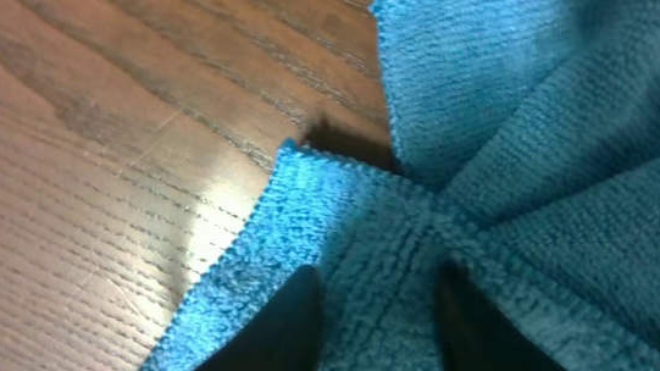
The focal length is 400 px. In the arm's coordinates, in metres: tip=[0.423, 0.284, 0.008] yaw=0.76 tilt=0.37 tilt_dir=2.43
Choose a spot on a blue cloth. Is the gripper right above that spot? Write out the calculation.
Blue cloth: at (577, 89)
Spot straight below the gripper: (371, 295)
Gap right in the image ≈ 0.048 m
Gap up in the image ≈ 0.049 m
Image right, in the arm's axes = (cos(yaw), sin(yaw)) = (cos(0.76), sin(0.76)) = (0.725, 0.689)
Image up, in the arm's axes = (-sin(yaw), cos(yaw)) = (-0.689, 0.725)
Move = gap right * image right + gap up * image up = 0.048 * (0.725, 0.689) + 0.049 * (-0.689, 0.725) = (0.001, 0.069) m
Target = tip + move = (0.423, 0.284) + (0.001, 0.069) = (0.424, 0.353) m
Length of the move = sqrt(0.001^2 + 0.069^2) = 0.069 m
Lined up (within 0.02 m)? 0.069 >= 0.02, so no
